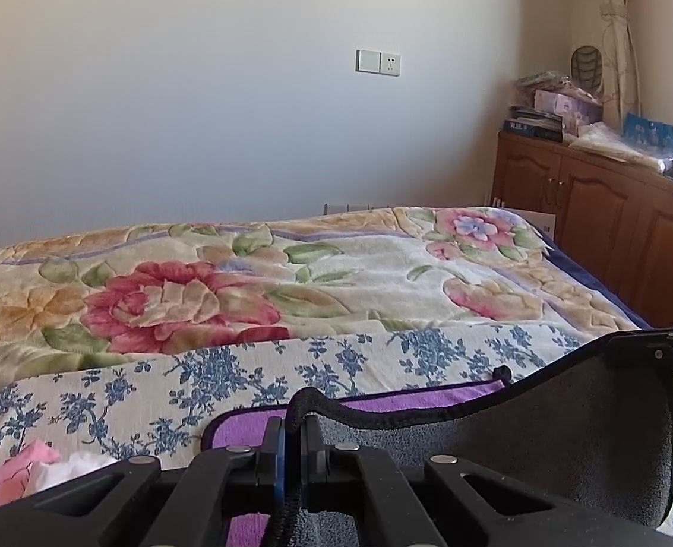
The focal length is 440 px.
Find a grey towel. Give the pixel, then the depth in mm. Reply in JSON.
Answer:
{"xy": [558, 441], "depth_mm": 194}

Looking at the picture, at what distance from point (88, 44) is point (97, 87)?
0.160 m

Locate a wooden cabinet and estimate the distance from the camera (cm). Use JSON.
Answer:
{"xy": [648, 227], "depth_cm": 109.1}

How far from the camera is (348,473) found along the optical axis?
0.095 m

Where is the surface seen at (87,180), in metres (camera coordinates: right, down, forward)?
(-0.842, -0.344, 1.325)

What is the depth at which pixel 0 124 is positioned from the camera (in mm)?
1132

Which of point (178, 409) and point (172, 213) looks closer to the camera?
point (178, 409)

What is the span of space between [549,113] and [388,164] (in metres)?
0.694

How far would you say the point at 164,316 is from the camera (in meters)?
0.524

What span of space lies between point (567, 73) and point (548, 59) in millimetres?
132

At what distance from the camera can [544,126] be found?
1.535 m

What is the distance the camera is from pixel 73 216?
135.0 cm

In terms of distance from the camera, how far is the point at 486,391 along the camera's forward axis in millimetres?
387

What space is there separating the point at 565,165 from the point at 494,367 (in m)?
1.281

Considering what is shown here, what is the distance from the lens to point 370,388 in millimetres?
391

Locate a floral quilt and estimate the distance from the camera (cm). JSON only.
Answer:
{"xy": [185, 293], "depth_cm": 58.3}

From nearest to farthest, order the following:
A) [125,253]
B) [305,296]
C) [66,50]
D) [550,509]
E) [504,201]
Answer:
[550,509] < [305,296] < [125,253] < [66,50] < [504,201]

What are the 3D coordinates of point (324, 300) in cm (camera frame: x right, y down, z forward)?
(-1.6, 3.6, 60.0)

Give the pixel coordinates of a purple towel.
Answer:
[399, 398]

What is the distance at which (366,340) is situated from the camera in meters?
0.457

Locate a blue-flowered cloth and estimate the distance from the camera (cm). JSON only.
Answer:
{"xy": [231, 377], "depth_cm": 38.8}

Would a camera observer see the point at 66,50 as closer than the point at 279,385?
No
